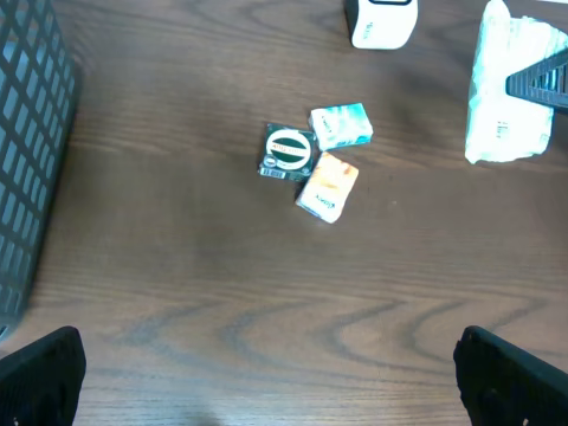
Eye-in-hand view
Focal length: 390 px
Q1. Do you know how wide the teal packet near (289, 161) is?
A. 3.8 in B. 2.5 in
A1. B.

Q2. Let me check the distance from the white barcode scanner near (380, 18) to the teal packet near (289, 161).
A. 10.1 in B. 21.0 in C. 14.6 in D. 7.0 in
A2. A.

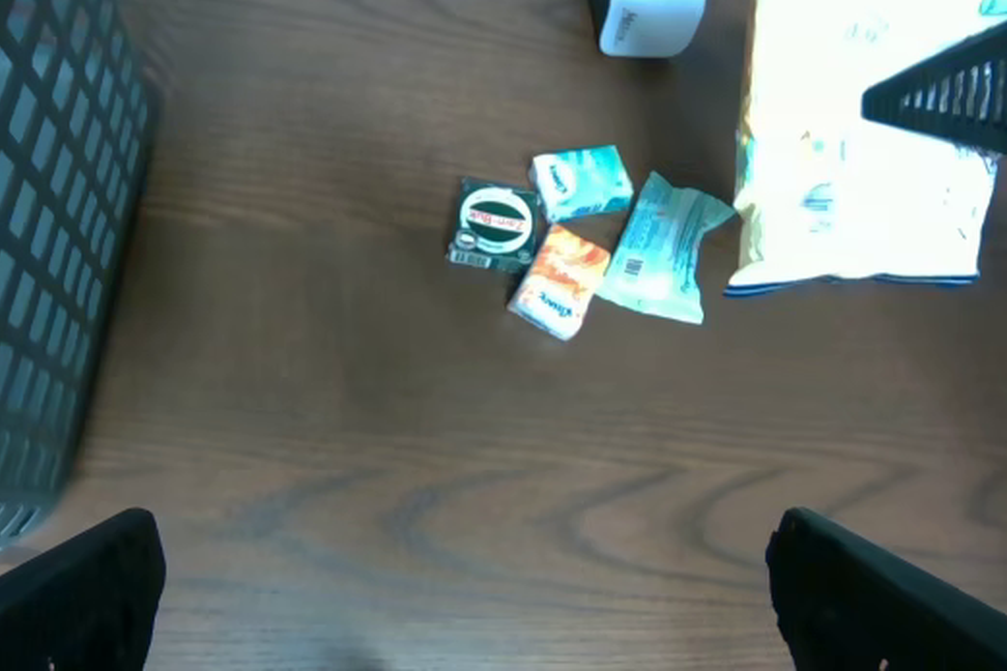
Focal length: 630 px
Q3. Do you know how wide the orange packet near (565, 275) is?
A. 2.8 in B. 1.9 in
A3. B.

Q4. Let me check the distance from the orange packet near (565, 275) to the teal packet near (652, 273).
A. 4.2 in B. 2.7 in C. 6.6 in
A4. B.

